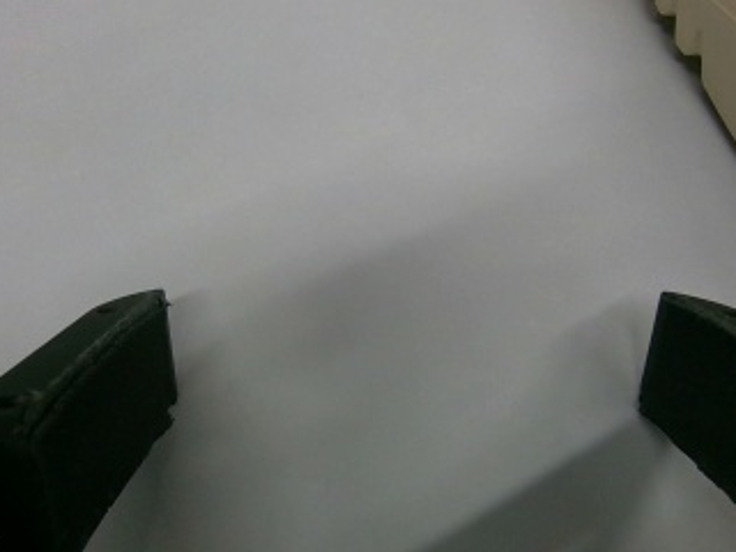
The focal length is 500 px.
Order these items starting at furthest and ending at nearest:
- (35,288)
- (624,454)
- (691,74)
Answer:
(691,74)
(35,288)
(624,454)

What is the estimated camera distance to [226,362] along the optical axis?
0.110 meters

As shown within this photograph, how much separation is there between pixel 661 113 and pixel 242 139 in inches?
4.53

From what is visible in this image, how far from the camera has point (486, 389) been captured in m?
0.107

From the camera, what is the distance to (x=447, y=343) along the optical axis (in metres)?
0.111

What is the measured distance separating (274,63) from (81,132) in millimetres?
57

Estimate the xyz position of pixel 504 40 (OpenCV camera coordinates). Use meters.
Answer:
(0.041, -0.070, 0.149)

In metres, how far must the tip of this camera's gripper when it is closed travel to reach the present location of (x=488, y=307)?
0.019

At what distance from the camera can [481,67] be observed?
14.5 cm

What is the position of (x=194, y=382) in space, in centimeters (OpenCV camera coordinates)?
(-3.6, 2.2, 10.2)

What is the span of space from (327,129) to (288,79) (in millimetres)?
22

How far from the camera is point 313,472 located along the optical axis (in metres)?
0.100

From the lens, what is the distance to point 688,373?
0.079m

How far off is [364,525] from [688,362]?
65mm

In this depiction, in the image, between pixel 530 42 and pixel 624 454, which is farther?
pixel 530 42

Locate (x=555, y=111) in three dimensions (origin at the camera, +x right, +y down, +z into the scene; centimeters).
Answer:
(5.2, -4.5, 13.8)

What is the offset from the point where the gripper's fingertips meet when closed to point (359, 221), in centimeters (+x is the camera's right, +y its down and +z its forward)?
(-1.1, -2.1, 1.1)

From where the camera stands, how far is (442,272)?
0.118 meters

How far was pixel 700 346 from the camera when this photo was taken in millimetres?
77

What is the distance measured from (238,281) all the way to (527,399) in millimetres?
70

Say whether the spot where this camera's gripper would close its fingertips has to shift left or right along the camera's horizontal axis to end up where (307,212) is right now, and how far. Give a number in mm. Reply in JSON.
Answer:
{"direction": "left", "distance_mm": 24}

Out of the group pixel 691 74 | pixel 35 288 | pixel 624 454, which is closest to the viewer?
pixel 624 454

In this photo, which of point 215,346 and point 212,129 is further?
point 212,129

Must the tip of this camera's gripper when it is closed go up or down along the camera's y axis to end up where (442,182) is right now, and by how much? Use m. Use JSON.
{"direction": "up", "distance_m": 0.031}

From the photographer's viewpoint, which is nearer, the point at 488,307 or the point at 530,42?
the point at 488,307

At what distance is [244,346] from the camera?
111 mm

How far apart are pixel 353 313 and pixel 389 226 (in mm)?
24
